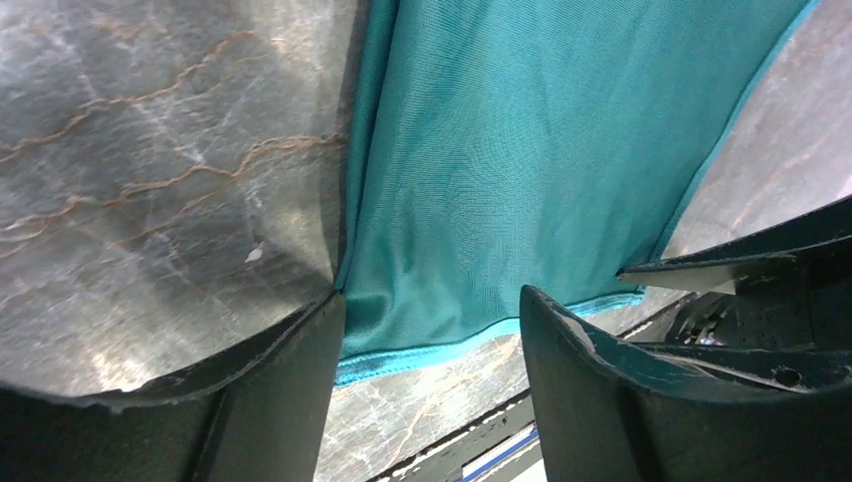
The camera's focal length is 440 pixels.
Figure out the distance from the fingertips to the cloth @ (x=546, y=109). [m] 0.084m.
